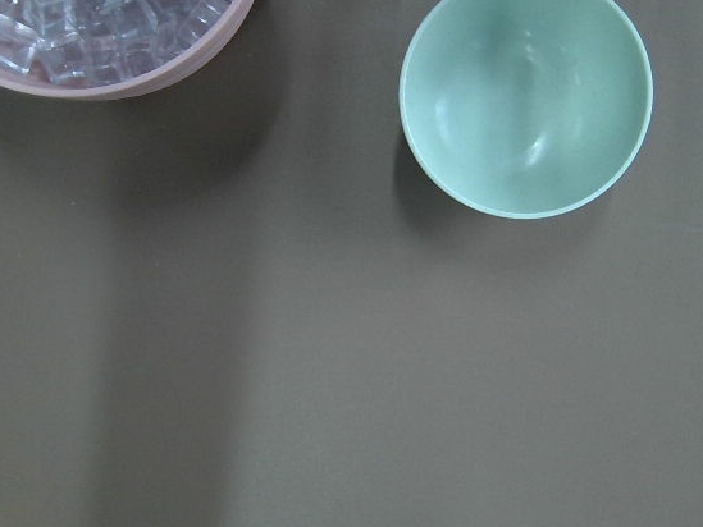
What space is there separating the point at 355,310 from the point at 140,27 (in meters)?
0.21

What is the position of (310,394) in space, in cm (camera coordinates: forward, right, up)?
(38.2, -2.6, -8.5)

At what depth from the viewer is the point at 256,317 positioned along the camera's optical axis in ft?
1.25

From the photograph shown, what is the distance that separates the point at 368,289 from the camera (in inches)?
14.99

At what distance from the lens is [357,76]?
377mm

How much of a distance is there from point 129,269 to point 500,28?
0.902 ft

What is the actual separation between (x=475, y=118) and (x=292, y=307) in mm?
167

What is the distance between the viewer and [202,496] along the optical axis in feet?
1.25

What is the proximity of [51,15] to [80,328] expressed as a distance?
0.19 meters

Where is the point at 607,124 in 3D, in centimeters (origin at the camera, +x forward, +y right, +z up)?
(34.6, 14.8, 8.1)

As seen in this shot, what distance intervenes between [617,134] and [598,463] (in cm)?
20.7

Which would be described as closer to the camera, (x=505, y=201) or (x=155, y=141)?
(x=505, y=201)

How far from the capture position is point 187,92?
0.38 m

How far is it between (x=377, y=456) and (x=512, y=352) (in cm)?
11.0

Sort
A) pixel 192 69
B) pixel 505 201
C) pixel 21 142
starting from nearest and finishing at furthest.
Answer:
pixel 192 69 → pixel 505 201 → pixel 21 142

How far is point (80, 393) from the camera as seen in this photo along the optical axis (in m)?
0.38

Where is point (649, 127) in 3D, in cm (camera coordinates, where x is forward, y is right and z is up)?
(38.1, 19.0, 8.7)

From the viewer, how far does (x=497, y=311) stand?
0.38 meters

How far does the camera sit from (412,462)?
384 millimetres

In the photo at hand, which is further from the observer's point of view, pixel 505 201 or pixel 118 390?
pixel 118 390

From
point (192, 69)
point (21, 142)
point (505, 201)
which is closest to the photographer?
point (192, 69)

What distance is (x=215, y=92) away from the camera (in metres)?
0.38

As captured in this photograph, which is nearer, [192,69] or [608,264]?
[192,69]
